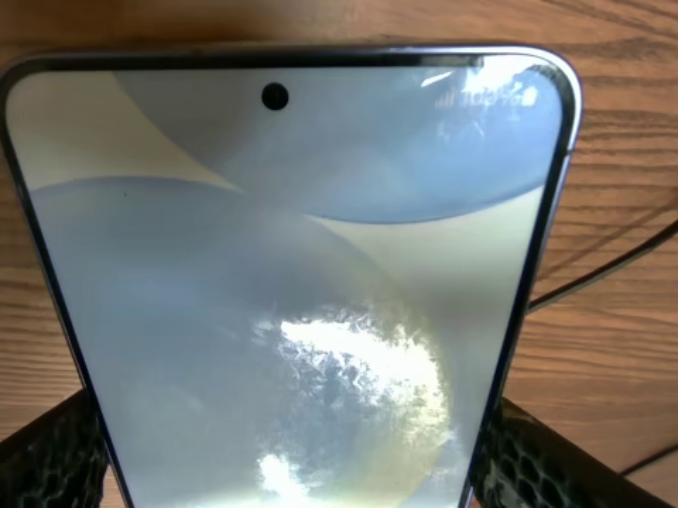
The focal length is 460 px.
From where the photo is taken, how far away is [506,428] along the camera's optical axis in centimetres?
8.5

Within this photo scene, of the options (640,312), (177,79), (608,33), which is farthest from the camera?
(640,312)

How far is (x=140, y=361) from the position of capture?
7.6 centimetres

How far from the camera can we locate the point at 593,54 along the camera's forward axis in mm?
171

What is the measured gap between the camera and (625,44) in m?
0.172

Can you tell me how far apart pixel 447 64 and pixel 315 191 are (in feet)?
0.072

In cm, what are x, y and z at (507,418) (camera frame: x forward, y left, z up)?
(8.5, -3.0, -3.0)

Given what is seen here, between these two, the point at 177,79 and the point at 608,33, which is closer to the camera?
the point at 177,79

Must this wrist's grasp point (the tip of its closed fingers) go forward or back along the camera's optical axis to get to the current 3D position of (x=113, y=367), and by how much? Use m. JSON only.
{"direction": "back", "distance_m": 0.018}

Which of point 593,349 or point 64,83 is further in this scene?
point 593,349

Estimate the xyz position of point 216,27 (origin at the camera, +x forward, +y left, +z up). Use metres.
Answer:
(0.133, 0.036, 0.067)

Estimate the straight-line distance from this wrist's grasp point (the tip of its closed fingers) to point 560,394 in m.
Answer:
0.245

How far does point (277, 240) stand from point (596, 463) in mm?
57

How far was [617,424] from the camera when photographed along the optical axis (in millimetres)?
327

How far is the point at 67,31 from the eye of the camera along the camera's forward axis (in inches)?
4.81

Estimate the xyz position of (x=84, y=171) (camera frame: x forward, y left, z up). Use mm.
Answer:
(60, 35, 11)

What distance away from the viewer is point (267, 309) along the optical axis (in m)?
0.072

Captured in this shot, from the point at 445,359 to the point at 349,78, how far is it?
0.047 metres

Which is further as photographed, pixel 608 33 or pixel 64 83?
pixel 608 33

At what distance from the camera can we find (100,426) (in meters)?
0.083

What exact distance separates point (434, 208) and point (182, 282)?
0.127 ft

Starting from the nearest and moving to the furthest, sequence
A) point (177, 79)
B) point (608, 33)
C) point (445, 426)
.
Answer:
point (177, 79) < point (445, 426) < point (608, 33)

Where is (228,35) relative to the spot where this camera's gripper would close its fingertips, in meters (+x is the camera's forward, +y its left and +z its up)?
(0.040, 0.024, 0.099)

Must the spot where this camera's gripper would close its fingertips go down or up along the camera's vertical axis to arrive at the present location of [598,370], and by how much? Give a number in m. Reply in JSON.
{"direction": "down", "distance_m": 0.035}

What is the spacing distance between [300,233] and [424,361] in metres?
0.031

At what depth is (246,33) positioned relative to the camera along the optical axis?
0.135 m

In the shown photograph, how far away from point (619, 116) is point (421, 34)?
93 mm
